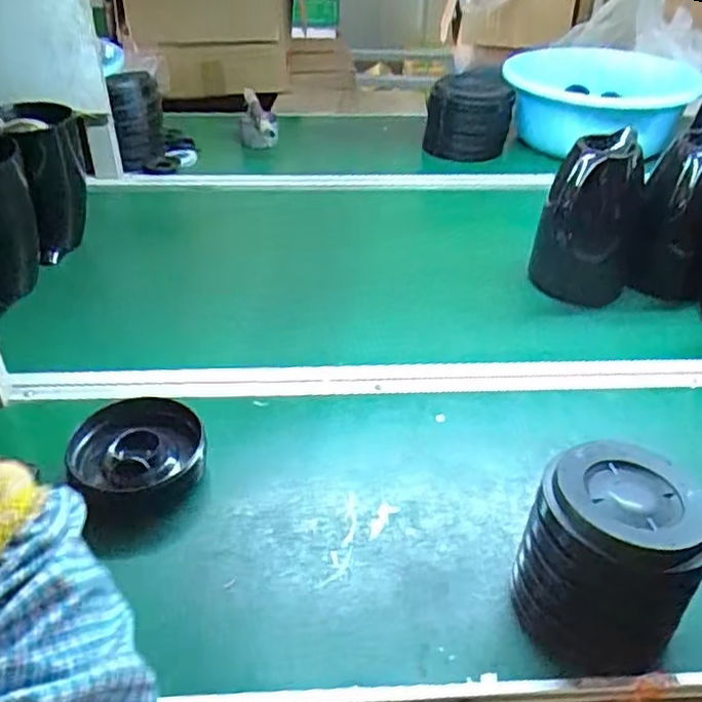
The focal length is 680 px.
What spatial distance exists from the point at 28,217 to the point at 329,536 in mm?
555

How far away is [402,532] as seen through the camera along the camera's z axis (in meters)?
0.60

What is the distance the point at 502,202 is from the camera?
1126 millimetres

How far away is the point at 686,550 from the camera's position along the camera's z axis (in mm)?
457

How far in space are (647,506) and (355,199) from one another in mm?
747

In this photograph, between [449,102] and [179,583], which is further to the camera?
[449,102]

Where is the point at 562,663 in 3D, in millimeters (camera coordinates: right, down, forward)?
(159, 234, 506)

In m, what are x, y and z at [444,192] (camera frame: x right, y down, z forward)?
(0.160, -0.270, 1.152)

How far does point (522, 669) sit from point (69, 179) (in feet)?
2.59

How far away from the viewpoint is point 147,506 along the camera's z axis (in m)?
0.60

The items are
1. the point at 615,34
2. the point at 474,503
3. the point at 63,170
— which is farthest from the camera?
the point at 615,34

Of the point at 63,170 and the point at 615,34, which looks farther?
the point at 615,34

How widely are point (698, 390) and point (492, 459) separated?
11.00 inches

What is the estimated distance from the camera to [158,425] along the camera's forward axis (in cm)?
64.6

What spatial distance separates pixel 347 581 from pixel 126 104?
0.85 metres

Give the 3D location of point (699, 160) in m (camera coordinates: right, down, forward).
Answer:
(0.431, -0.235, 0.835)

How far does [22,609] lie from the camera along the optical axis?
24.5 centimetres

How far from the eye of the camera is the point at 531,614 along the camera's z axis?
0.53 meters

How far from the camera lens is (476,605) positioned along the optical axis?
549mm

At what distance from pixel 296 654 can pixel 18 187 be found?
0.63 m

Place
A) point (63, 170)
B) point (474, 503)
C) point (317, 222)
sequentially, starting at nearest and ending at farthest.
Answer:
point (474, 503), point (63, 170), point (317, 222)

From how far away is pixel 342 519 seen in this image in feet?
2.01

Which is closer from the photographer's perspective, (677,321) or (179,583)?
(179,583)
